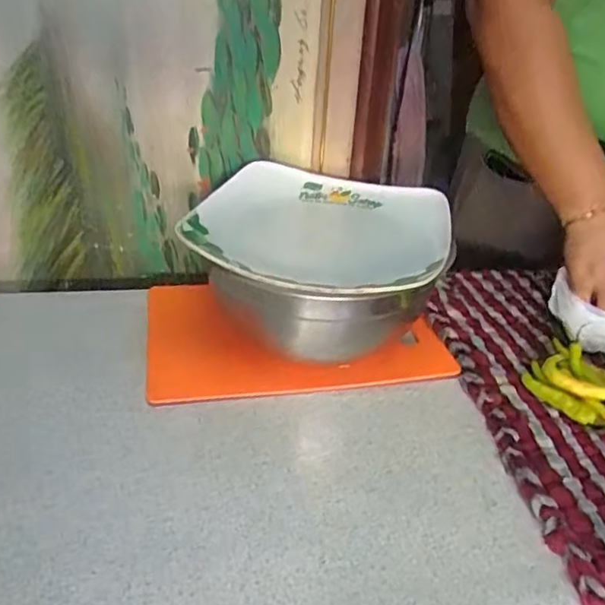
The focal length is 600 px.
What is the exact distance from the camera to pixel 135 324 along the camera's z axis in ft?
1.905

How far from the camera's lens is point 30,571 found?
365mm

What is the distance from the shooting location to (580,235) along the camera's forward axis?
577 mm

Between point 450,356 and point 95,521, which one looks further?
point 450,356

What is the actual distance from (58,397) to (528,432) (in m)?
0.390

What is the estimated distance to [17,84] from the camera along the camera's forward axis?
592 millimetres

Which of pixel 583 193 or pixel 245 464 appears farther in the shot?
pixel 583 193

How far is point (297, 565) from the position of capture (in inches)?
14.87

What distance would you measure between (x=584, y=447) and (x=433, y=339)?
16.8 cm

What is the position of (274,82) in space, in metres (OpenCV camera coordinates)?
(-0.028, -0.228, 0.624)

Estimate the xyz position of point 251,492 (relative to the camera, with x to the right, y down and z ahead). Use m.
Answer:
(-0.036, 0.135, 0.424)

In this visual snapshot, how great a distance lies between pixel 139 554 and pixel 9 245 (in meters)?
0.416

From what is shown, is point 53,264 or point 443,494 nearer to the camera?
point 443,494

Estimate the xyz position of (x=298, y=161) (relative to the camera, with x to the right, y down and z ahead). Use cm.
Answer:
(-0.4, -15.5, 66.2)

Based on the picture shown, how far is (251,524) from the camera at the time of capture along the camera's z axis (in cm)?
40.2

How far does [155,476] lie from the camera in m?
0.432

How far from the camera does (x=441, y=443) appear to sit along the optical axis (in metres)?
0.476

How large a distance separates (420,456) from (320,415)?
0.289ft

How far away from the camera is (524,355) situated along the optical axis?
56.3 centimetres

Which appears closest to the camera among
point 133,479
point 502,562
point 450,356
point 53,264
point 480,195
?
point 502,562

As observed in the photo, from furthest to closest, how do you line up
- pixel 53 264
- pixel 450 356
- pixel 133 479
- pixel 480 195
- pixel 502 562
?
pixel 480 195 > pixel 53 264 > pixel 450 356 > pixel 133 479 > pixel 502 562

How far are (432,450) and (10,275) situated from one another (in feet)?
1.626

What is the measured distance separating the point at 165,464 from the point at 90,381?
0.126 m
